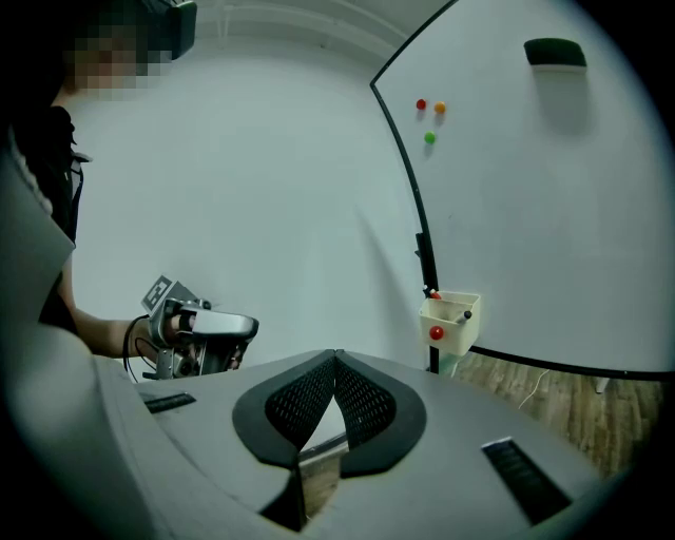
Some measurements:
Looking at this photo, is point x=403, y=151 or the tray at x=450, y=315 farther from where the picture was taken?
It's point x=403, y=151.

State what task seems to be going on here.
Someone seems to be using handheld grippers to work at a whiteboard, perhaps wiping or tidying it.

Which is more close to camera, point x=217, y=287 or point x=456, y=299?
Closer: point x=456, y=299

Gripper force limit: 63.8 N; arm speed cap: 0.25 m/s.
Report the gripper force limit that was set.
63.8 N

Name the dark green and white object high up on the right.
A whiteboard eraser

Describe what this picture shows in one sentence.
A wide-angle view past a black gripper shows a whiteboard with colourful magnets, a small cream holder attached near its edge, and a person on the left holding a handheld device.

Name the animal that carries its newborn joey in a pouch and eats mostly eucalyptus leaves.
Koala

